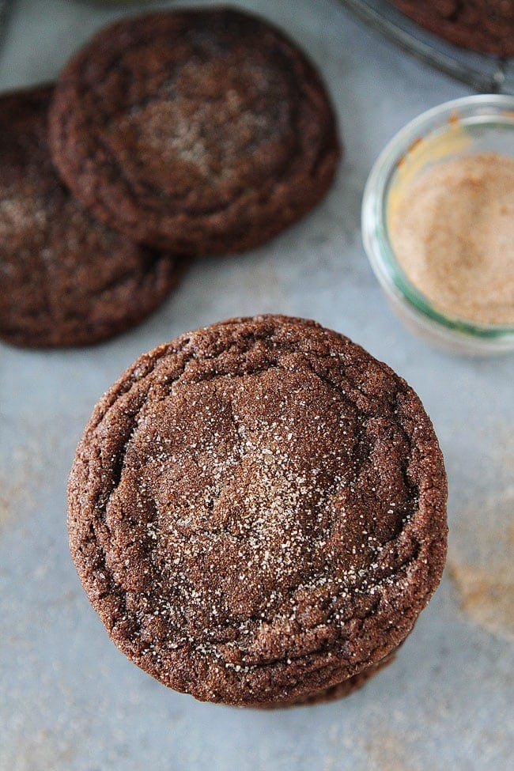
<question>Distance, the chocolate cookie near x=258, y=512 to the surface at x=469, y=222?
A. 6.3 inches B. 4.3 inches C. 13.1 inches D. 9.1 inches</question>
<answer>B</answer>
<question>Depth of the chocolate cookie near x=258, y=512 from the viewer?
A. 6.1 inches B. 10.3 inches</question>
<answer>B</answer>
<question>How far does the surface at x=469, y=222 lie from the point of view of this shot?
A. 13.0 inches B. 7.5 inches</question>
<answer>A</answer>
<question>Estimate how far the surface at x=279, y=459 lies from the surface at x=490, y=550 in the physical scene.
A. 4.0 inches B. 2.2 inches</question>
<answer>A</answer>
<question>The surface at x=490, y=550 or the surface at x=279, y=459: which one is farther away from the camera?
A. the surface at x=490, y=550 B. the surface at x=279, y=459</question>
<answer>A</answer>
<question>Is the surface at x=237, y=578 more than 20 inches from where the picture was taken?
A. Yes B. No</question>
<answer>B</answer>
